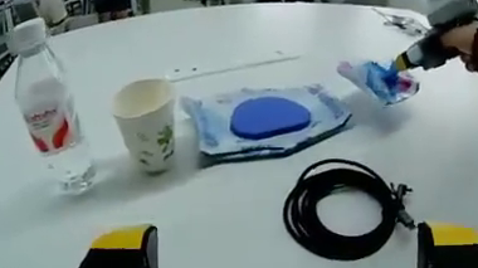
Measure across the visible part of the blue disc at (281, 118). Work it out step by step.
Physical size ≈ 10.2 cm
Opposite edges: (232, 118), (310, 118)
Size in pixels = 310 - 232 = 78 px
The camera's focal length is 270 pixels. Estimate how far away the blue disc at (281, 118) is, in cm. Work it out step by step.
Depth = focal length * physical size / size in pixels = 270 * 10.2 / 78 = 35.3 cm
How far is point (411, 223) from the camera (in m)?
0.213
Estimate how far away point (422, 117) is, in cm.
40.8
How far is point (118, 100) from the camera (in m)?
0.232
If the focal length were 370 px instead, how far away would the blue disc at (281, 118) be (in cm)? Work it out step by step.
Depth = focal length * physical size / size in pixels = 370 * 10.2 / 78 = 48.4 cm
